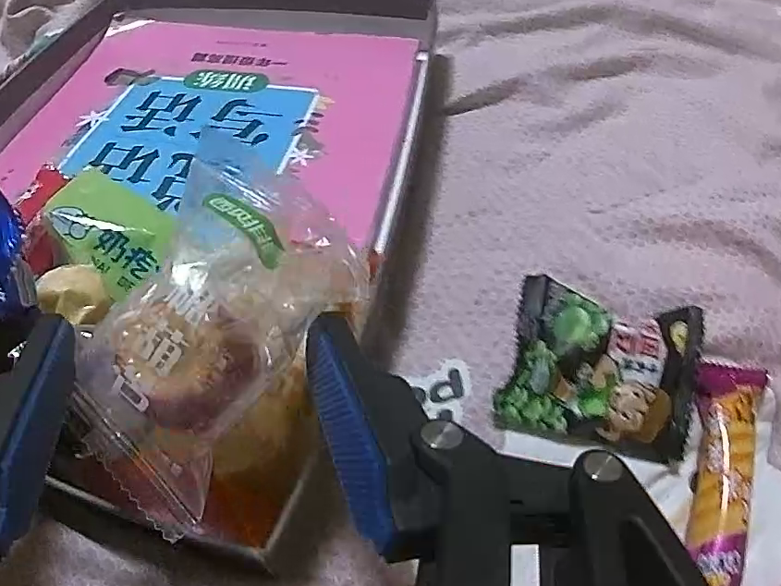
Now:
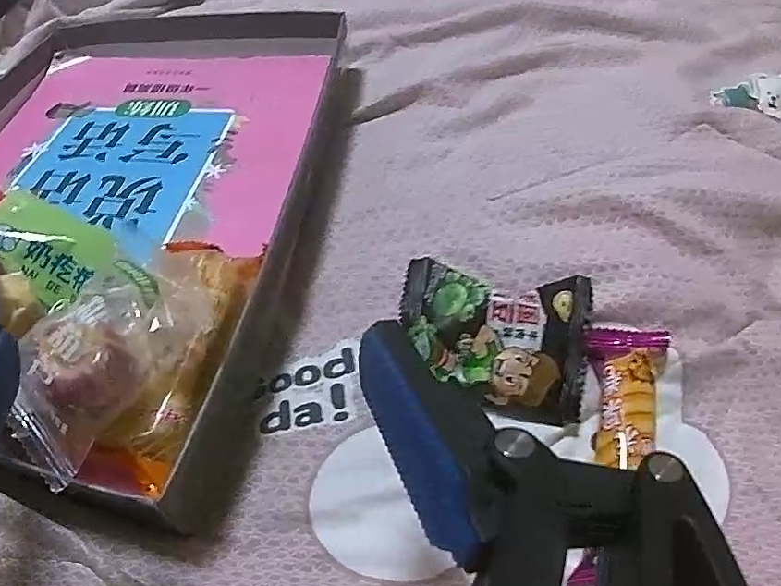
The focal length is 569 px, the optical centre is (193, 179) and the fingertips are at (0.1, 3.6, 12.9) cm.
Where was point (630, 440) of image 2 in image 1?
[733, 484]
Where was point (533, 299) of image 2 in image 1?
[654, 329]
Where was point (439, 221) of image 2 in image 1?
[544, 231]
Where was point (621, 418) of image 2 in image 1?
[726, 460]
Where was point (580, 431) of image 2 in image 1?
[682, 469]
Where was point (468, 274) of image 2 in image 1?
[586, 296]
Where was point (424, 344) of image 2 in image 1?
[544, 372]
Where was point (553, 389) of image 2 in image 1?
[664, 426]
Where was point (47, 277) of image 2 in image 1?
[119, 272]
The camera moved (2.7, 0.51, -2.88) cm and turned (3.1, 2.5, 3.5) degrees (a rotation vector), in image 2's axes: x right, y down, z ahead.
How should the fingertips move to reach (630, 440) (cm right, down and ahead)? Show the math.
Same point in image 1: (733, 484)
Lens distortion: too large to triangulate
Depth ≈ 11.8 cm
Right of the camera ≈ 13.0 cm
Down from the camera ≈ 7.8 cm
Offset = (right, down, depth) - fingertips = (13.0, 7.8, 11.8) - (0.1, 3.6, 12.9) = (12.9, 4.2, -1.1) cm
Between the fingers? no
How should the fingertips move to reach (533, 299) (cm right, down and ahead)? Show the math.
Same point in image 1: (654, 329)
Lens distortion: too large to triangulate
Depth ≈ 16.2 cm
Right of the camera ≈ 11.3 cm
Down from the camera ≈ 4.0 cm
Offset = (right, down, depth) - fingertips = (11.3, 4.0, 16.2) - (0.1, 3.6, 12.9) = (11.2, 0.4, 3.3) cm
Between the fingers? no
